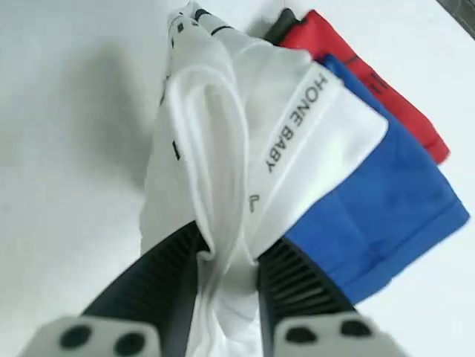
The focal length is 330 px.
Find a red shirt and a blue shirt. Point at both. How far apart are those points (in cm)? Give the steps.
Red shirt: at (358, 73), depth ≈ 27.1 cm
Blue shirt: at (378, 216), depth ≈ 28.1 cm
Difference in the image plane ≈ 11.8 cm
Depth difference = 28.1 - 27.1 = 1.0 cm
Straight-line distance = sqrt(difference in the image plane^2 + depth difference^2) = sqrt(11.8^2 + 1.0^2) = 11.8 cm
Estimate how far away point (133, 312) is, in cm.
8.4
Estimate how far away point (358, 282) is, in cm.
28.5
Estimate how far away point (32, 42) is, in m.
0.24
